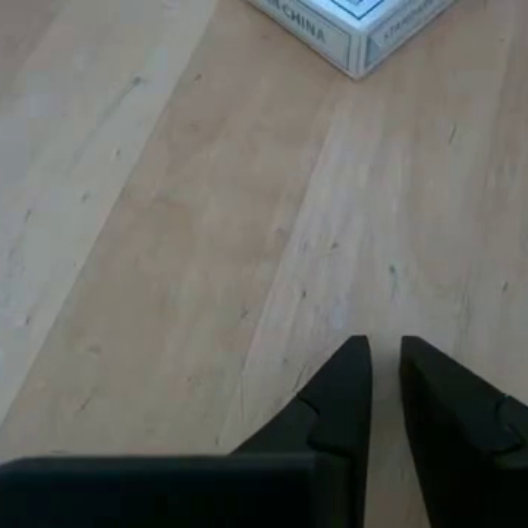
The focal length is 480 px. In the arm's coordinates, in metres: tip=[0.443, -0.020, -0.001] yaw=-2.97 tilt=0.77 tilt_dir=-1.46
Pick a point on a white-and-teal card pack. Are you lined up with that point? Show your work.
White-and-teal card pack: at (352, 30)
Spot straight below the gripper: (378, 352)
Error right in the picture ≈ -0.007 m
Error up in the picture ≈ 0.084 m
Picture right, in the arm's axes = (cos(yaw), sin(yaw)) = (cos(-2.97), sin(-2.97)) = (-0.985, -0.171)
Picture up, in the arm's axes = (-sin(yaw), cos(yaw)) = (0.171, -0.985)
Move = error right × picture right + error up × picture up = -0.007 × (-0.985, -0.171) + 0.084 × (0.171, -0.985) = (0.021, -0.082) m
New position = tip + move = (0.443, -0.020) + (0.021, -0.082) = (0.464, -0.102) m
Length of the move = √(0.021² + (-0.082)²) = 0.085 m
Lined up (within 0.02 m)? 0.085 ≥ 0.02, so no
